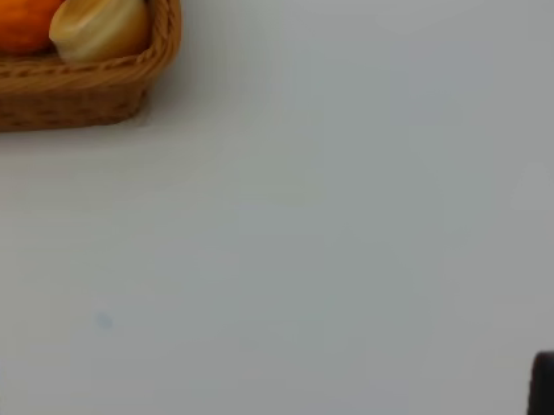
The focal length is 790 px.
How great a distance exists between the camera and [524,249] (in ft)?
1.495

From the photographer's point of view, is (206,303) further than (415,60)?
No

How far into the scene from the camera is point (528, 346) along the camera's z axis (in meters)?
0.416

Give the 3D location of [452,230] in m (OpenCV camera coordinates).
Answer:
(0.101, 0.013, 0.465)

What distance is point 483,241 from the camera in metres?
0.460

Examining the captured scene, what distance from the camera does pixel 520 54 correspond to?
1.854 feet

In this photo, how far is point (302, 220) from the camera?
1.548ft

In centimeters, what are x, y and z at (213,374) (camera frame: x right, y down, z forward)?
(-3.2, 8.5, 40.7)

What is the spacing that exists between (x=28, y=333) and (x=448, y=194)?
254mm

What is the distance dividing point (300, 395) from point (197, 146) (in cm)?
18.8

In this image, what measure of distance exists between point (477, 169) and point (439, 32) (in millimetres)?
135

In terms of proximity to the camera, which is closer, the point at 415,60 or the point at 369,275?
the point at 369,275

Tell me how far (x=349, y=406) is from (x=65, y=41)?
0.286 meters

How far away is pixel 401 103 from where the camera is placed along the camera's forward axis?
536mm

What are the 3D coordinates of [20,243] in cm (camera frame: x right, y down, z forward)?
(-15.1, 2.1, 46.5)

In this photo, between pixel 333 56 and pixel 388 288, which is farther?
pixel 333 56

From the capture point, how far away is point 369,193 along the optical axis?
485mm

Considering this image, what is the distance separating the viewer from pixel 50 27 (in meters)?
0.515

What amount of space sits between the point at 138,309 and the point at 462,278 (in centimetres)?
17.8

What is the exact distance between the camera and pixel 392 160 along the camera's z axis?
502 mm

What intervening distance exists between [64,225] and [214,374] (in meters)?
0.138
